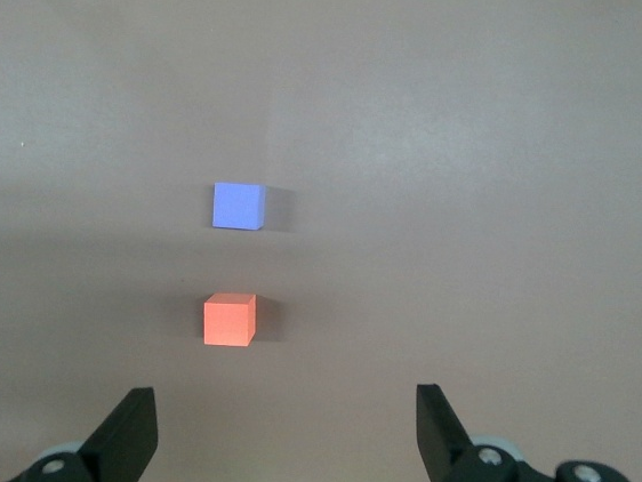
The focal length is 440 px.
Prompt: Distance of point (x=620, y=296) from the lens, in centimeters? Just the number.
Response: 65

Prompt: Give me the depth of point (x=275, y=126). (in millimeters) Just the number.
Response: 636

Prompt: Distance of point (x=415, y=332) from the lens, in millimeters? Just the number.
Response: 669

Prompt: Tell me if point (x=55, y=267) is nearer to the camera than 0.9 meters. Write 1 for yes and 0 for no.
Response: 1

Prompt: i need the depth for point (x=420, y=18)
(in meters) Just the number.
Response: 0.61

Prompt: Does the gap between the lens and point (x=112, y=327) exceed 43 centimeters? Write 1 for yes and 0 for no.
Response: 1

